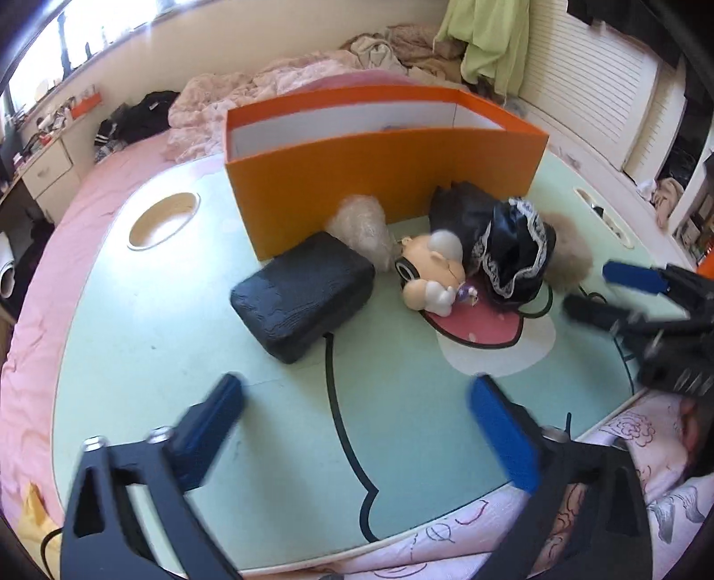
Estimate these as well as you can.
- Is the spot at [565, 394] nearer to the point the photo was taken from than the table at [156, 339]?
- Yep
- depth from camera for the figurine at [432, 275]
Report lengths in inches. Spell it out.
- Five inches
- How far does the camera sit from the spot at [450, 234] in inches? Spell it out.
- Five inches
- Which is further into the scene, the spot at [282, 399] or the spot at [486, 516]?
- The spot at [282, 399]
